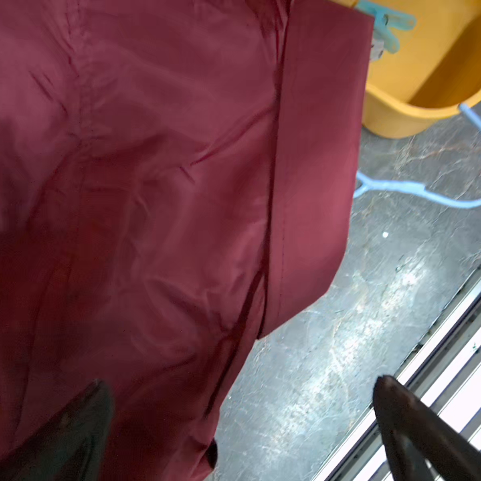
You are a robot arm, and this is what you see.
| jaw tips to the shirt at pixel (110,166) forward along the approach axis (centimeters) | 8 |
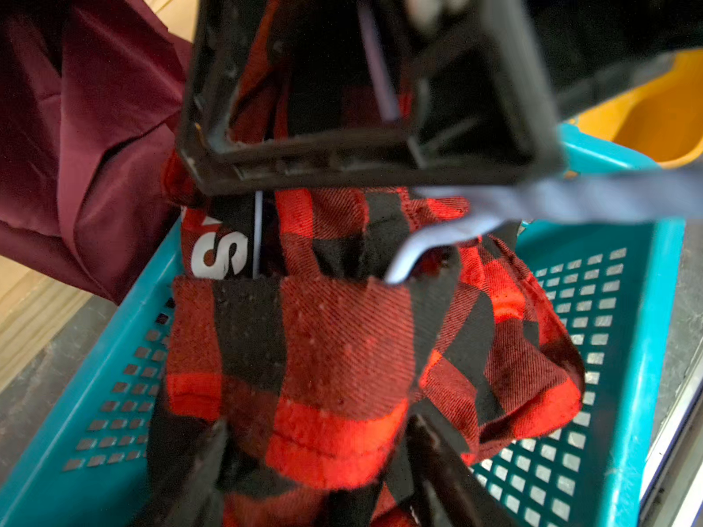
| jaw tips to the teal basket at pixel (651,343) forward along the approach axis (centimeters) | 5 |
